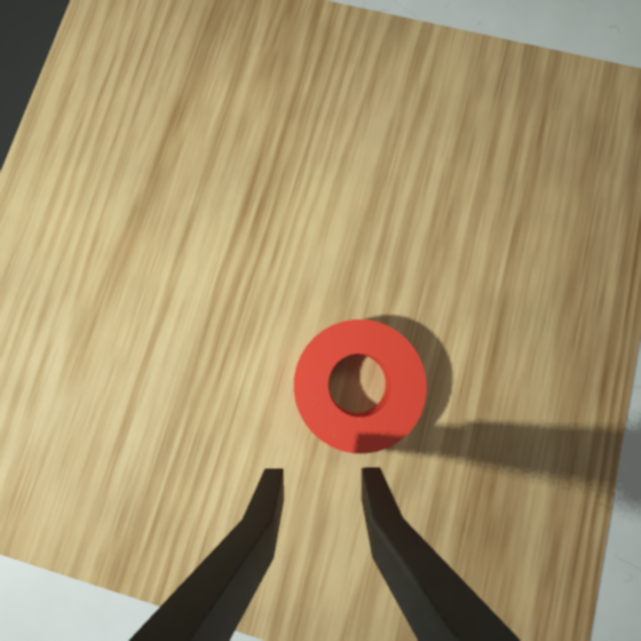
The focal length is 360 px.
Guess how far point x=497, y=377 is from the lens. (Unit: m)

0.197 metres

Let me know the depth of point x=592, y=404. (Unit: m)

0.194 metres

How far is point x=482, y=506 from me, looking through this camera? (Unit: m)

0.189 metres

